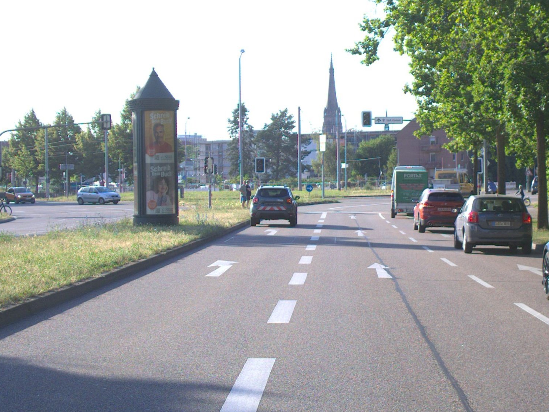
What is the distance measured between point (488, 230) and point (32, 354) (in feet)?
64.5

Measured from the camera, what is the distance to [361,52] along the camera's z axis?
35.3 m

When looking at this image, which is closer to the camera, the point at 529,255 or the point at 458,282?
the point at 458,282

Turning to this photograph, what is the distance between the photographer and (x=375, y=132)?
77042 mm

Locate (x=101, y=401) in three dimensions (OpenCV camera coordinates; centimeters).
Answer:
(-125, 141, 912)

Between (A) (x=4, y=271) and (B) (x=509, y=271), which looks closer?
(A) (x=4, y=271)

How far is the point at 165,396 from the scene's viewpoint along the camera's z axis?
9.31 m

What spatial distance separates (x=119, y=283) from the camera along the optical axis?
20.0 meters

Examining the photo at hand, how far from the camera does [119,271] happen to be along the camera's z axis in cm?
2087

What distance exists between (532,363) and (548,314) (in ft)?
14.7

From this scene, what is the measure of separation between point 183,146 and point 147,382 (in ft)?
107

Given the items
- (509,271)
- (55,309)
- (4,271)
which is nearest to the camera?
(55,309)

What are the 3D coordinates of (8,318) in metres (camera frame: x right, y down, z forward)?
(-2.89, 1.22, 13.69)

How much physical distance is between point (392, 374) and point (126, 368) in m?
2.29

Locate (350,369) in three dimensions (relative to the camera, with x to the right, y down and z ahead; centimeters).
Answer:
(66, 140, 1080)

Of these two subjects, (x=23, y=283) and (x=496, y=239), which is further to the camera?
(x=496, y=239)

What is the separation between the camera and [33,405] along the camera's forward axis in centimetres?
893

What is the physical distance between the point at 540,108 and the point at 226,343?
28.4 m

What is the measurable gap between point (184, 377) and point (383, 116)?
67.7 meters

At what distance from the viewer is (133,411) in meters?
8.73

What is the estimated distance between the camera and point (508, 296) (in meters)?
18.4

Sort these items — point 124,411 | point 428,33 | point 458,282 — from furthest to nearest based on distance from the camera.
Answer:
point 428,33 > point 458,282 > point 124,411

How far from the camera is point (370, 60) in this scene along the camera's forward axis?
35.3 metres
